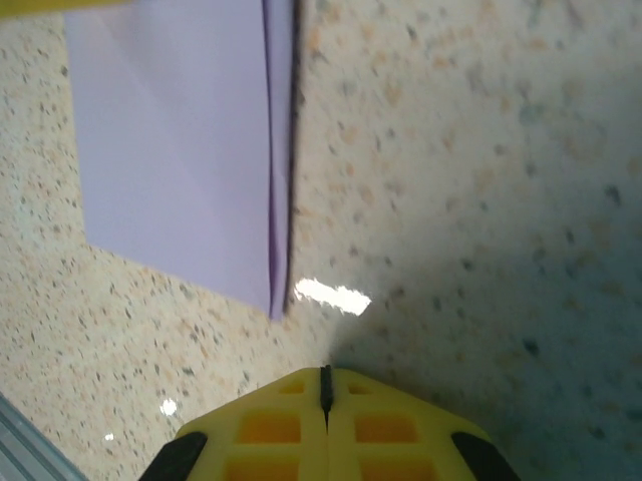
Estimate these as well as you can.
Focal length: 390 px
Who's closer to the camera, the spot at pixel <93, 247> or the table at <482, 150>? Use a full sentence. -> Depth-wise, of the spot at pixel <93, 247> and the table at <482, 150>, the nearer is the table at <482, 150>.
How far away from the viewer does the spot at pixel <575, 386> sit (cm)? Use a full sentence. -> The range from the camera to the spot at pixel <575, 386> is 6.6 cm.
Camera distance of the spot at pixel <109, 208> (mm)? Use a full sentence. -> The spot at pixel <109, 208> sits 135 mm from the camera.
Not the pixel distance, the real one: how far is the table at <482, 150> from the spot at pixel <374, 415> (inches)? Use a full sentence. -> The actual distance between the table at <482, 150> and the spot at pixel <374, 415> is close to 2.0 in.
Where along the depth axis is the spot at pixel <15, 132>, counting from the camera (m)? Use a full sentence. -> The distance from the camera to the spot at pixel <15, 132> is 0.163 m.
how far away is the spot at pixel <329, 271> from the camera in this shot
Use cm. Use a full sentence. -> The range from the camera to the spot at pixel <329, 271> is 8.9 cm.
